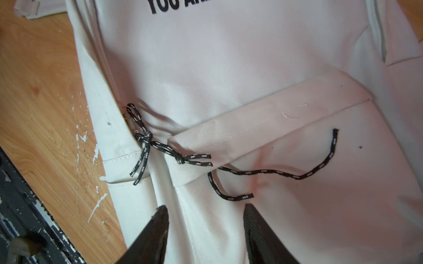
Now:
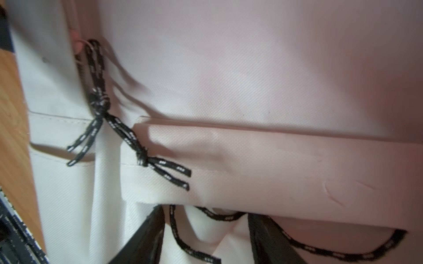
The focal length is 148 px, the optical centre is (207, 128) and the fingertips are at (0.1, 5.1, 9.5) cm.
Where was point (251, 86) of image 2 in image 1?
[223, 89]
